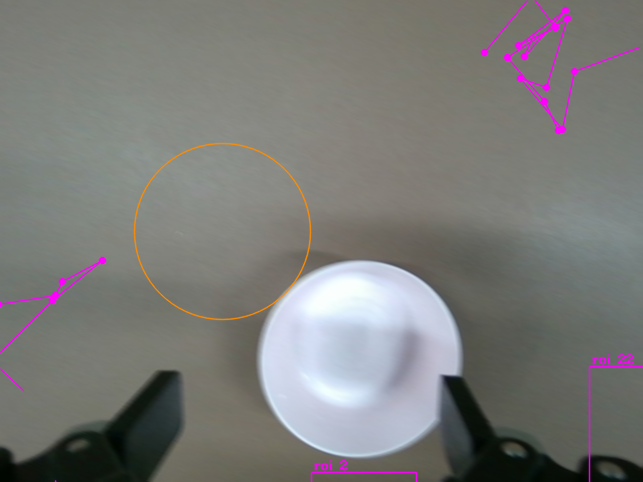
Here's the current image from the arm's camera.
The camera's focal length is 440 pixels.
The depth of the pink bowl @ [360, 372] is 300 mm.
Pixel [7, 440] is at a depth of 304 mm.
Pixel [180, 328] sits 300 mm from the camera.
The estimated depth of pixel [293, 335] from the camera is 293 mm.
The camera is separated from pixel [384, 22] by 286 mm.
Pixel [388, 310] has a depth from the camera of 294 mm.
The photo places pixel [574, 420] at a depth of 305 mm.
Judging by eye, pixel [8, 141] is 290 mm from the camera.
